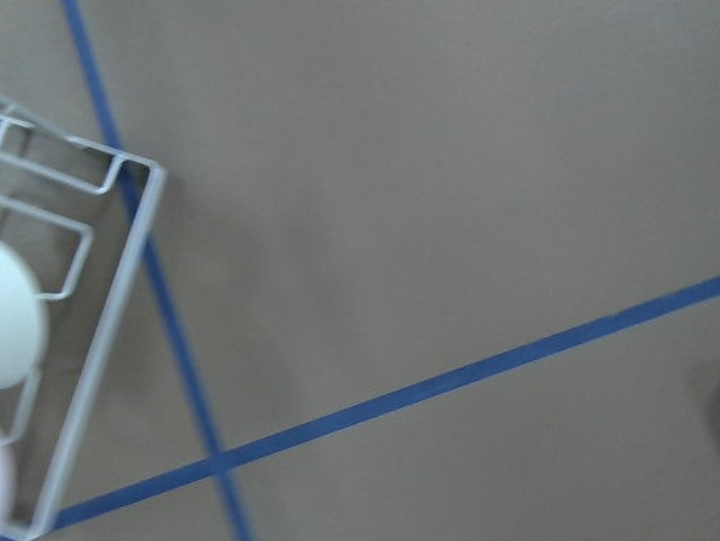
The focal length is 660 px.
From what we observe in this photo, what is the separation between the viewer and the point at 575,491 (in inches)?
13.55

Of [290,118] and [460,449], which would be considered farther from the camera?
[290,118]

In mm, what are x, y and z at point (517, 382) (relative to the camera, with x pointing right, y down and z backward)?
(84, 60, -355)

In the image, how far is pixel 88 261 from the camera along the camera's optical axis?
39.0 centimetres

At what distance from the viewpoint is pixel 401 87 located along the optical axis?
38.2 cm

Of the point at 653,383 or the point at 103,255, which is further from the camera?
the point at 103,255

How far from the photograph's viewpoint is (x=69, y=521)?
0.374 metres

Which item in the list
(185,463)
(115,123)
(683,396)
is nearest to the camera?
(683,396)

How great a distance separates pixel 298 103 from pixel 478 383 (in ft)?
0.626

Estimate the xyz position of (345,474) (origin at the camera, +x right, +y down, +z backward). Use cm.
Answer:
(-0.8, 11.1, -35.9)

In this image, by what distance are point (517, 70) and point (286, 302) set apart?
0.609 ft

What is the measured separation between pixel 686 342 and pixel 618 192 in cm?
8.7

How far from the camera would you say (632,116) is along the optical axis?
1.196 feet

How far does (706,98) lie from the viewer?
1.185ft

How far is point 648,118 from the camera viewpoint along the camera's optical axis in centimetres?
36.4

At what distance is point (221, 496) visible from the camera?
0.366 meters

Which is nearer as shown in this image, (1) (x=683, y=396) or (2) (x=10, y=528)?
(1) (x=683, y=396)

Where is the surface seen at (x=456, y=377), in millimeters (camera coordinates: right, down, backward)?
(52, 58, -359)

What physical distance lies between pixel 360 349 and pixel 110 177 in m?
0.177

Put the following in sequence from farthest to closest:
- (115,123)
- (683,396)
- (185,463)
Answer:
1. (115,123)
2. (185,463)
3. (683,396)

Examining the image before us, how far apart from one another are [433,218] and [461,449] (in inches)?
4.97

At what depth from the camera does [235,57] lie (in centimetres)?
39.6

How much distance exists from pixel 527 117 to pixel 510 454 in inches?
7.29
